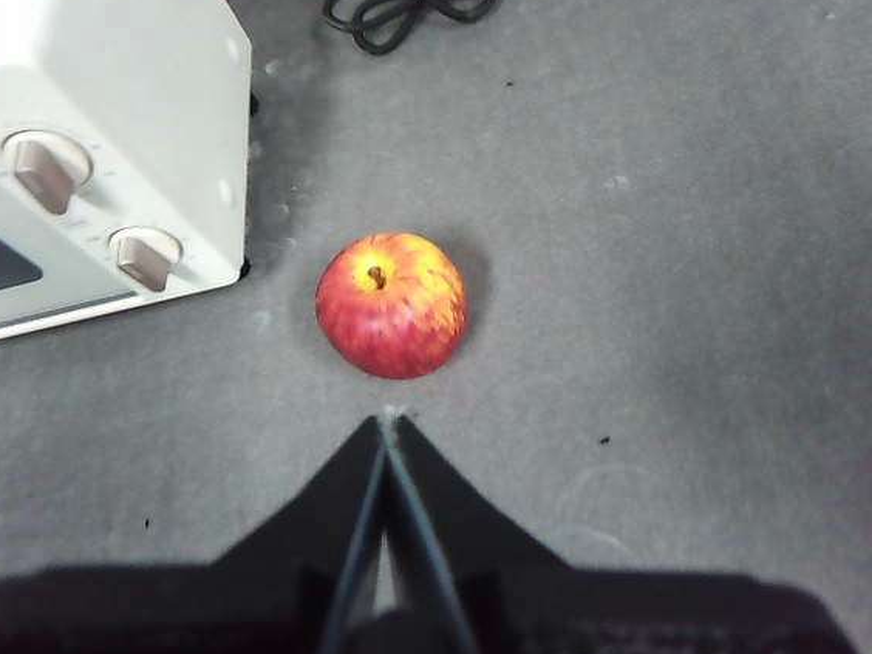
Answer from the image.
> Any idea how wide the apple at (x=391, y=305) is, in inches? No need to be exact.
3
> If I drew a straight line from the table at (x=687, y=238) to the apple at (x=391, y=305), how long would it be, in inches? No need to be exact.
7
